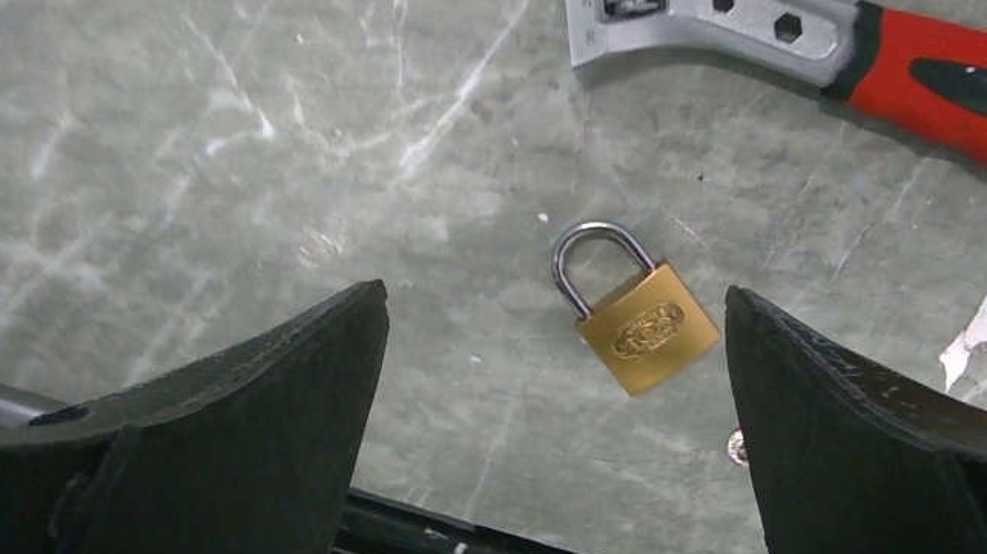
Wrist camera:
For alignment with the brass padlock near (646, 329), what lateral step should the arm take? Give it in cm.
2.7 cm right.

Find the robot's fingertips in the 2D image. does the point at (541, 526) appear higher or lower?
Lower.

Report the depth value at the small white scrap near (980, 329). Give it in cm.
About 22.2 cm.

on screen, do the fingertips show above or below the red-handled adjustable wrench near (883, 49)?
Below.

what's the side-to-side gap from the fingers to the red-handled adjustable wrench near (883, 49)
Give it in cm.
9.3 cm right.

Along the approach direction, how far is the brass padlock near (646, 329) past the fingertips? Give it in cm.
About 2.7 cm.

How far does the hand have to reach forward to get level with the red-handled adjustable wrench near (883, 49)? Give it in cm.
About 7.8 cm.

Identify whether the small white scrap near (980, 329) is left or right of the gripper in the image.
Right.

